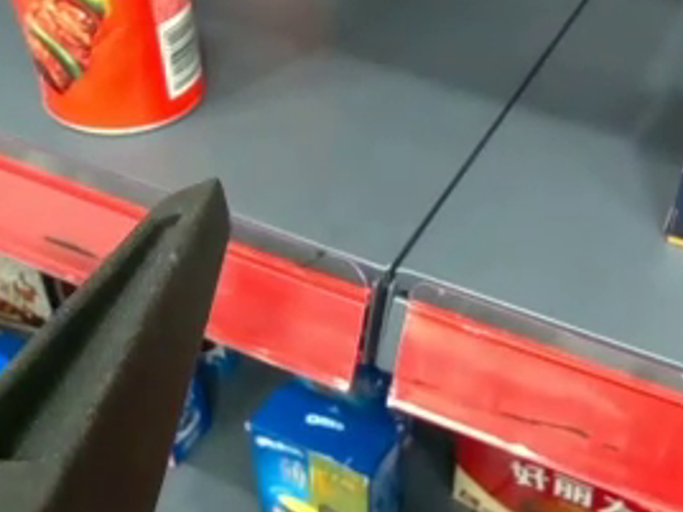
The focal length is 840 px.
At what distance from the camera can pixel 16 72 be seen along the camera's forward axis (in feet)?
1.32

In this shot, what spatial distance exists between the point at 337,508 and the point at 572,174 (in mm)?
359

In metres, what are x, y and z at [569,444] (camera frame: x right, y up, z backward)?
(0.079, -0.065, -0.279)

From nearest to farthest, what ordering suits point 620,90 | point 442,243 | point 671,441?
point 671,441, point 442,243, point 620,90

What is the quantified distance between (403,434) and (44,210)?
33.4cm

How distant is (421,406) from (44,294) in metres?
0.55

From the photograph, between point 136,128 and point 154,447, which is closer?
point 154,447

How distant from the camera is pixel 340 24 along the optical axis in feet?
1.41

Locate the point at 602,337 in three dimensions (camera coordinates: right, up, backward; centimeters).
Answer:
(8.9, -2.8, -27.4)

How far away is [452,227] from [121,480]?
0.769 feet

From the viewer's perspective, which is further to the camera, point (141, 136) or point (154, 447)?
point (141, 136)

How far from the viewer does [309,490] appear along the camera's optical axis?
0.62 m

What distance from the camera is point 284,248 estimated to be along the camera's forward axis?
31.6 cm

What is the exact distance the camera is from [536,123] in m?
0.36

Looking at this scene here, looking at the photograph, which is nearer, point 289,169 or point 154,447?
point 154,447

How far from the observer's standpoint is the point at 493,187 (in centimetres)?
33.2

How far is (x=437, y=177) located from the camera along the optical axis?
0.34 meters

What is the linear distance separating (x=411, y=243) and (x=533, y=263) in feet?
0.15

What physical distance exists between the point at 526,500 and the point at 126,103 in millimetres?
427

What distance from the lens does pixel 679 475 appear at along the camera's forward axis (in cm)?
26.4

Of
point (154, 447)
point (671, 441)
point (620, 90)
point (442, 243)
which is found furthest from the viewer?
point (620, 90)

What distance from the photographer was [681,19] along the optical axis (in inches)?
16.97

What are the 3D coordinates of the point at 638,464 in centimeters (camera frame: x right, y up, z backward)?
(10.0, -7.1, -27.0)
